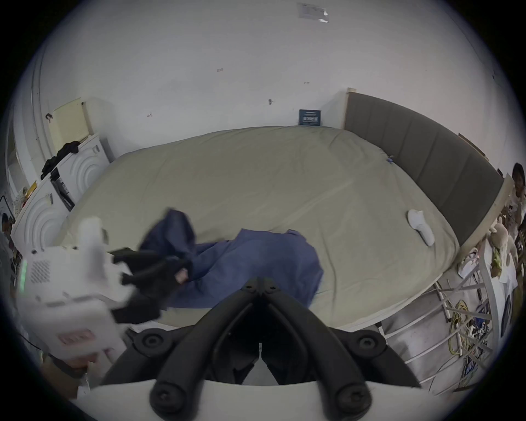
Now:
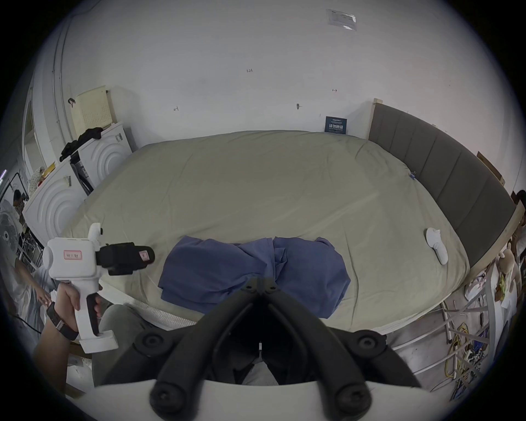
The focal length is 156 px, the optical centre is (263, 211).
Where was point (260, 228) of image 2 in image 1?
[231, 226]
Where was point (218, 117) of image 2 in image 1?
[191, 119]
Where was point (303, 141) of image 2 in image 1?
[276, 135]
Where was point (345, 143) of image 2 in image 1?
[319, 134]
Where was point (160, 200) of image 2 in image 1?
[136, 208]
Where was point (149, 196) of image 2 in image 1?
[126, 205]
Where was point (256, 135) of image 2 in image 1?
[229, 134]
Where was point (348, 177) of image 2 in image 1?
[321, 167]
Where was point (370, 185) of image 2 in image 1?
[344, 173]
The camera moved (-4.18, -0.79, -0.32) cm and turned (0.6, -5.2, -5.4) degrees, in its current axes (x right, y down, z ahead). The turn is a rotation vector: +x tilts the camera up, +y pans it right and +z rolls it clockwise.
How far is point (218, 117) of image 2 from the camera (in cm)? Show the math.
Same point in image 1: (191, 119)
Lens distortion: too large to triangulate
Estimated depth ≈ 104.6 cm
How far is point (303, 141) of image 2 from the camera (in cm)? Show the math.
Same point in image 1: (276, 135)
Lens distortion: too large to triangulate
Estimated depth ≈ 83.6 cm
